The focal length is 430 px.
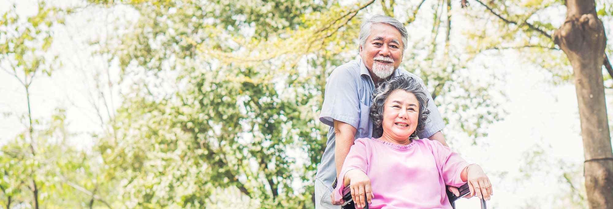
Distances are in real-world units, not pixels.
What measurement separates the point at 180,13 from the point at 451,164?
633 centimetres

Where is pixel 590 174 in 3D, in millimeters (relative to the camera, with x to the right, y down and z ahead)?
(3548, 867, 5379)

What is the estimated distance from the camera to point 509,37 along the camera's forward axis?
7195 mm

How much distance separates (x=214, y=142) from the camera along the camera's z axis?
657 cm

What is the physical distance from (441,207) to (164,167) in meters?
5.79

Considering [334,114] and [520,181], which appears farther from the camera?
[520,181]

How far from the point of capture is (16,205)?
593 inches

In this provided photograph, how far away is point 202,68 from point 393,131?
16.3 feet

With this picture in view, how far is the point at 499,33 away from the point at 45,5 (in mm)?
8715

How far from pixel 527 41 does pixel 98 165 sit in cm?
1016

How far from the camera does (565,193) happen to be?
69.0 ft

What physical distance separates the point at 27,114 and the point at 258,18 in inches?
247

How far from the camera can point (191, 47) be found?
753 centimetres

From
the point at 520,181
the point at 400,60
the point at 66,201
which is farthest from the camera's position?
the point at 66,201

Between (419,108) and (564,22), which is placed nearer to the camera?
(419,108)

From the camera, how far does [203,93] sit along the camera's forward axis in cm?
627

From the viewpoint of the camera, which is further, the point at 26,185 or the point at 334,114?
the point at 26,185

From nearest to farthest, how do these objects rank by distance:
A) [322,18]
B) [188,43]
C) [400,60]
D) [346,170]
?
[346,170] → [400,60] → [322,18] → [188,43]

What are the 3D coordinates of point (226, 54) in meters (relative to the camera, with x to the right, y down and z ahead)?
(-1.01, -0.62, 5.44)

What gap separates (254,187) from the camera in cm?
615

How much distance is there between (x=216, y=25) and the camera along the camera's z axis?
6844 mm

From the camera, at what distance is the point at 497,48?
727 cm

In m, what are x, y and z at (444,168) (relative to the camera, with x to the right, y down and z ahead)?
(0.55, 0.25, 1.71)
